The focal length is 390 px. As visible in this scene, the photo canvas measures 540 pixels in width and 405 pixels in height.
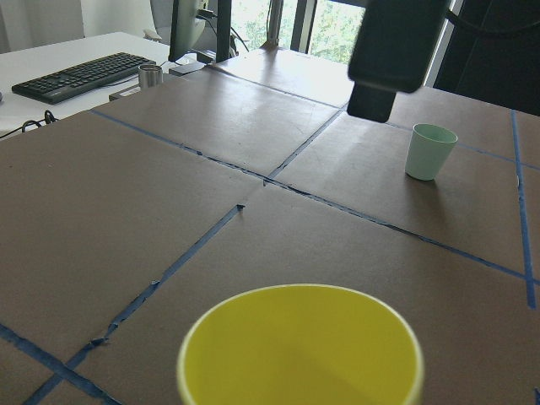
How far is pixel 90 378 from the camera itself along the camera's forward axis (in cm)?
33.8

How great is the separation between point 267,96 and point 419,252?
567mm

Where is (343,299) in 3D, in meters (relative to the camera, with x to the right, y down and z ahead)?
(0.028, 0.036, 0.149)

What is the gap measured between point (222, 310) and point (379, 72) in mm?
114

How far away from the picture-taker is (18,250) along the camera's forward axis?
0.447 m

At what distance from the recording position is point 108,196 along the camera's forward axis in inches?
21.67

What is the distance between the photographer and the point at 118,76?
1143 mm

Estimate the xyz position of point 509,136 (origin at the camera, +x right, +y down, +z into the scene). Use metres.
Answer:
(0.578, -0.166, 0.948)

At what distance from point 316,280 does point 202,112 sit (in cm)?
49.9

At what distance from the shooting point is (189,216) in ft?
1.760

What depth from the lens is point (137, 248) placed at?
0.474 metres

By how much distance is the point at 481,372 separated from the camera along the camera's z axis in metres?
0.393

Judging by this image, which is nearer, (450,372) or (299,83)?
(450,372)

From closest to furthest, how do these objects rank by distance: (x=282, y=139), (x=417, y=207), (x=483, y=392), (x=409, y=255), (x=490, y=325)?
(x=483, y=392), (x=490, y=325), (x=409, y=255), (x=417, y=207), (x=282, y=139)

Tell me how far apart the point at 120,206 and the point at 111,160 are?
0.126 meters

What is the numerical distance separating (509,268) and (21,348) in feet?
1.906

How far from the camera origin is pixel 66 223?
0.494 meters

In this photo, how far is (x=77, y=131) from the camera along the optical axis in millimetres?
692

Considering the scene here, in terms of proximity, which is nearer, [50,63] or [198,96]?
[198,96]

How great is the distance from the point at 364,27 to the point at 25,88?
1.077 metres

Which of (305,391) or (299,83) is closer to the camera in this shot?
(305,391)

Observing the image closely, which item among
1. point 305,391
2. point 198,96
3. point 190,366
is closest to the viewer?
point 190,366

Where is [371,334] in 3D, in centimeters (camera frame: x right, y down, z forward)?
(3.6, 4.6, 14.0)
